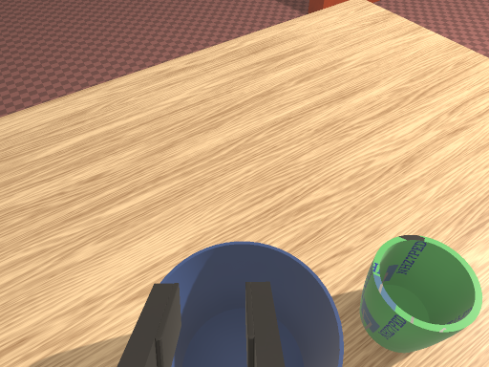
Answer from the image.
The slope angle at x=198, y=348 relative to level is 0 deg.
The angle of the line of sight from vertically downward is 41 deg.
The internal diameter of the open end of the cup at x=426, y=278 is 2.0 inches.
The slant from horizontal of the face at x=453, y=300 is 85 deg.
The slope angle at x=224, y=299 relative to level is 82 deg.
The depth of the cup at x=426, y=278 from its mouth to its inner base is 2.0 inches.
